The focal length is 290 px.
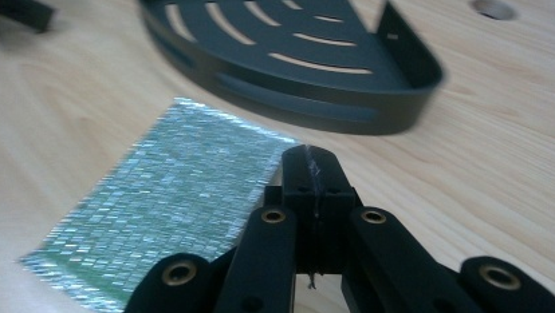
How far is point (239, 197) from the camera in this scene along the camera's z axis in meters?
0.165

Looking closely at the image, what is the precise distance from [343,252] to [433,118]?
0.186 meters

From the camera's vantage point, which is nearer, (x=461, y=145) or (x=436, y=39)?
(x=461, y=145)

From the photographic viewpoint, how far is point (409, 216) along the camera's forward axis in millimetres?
175

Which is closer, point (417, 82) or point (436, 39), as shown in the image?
point (417, 82)

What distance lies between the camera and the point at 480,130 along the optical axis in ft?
0.719

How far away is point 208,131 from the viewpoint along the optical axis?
0.196m

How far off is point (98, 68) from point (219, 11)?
13.0cm

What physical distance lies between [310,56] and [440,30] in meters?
0.152

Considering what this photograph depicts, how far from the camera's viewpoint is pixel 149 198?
167 millimetres

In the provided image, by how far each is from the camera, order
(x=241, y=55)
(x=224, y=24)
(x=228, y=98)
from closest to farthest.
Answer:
1. (x=228, y=98)
2. (x=241, y=55)
3. (x=224, y=24)

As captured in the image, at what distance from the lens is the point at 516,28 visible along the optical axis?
0.310 metres

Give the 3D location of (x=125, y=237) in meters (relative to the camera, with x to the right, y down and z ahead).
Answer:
(-0.081, 0.043, 0.154)

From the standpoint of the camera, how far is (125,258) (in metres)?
0.147

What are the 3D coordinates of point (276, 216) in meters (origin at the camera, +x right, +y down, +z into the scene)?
(0.000, 0.015, 0.075)

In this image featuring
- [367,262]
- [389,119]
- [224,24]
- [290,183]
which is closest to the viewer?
[367,262]

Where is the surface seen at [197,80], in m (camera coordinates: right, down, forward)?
(-0.061, -0.058, 0.224)

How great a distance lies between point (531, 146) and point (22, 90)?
382 mm

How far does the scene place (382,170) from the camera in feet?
0.634

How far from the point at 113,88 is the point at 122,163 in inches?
3.02

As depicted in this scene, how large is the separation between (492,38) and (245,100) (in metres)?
0.271

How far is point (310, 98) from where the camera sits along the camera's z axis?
18.8 centimetres

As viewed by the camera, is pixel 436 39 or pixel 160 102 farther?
pixel 436 39
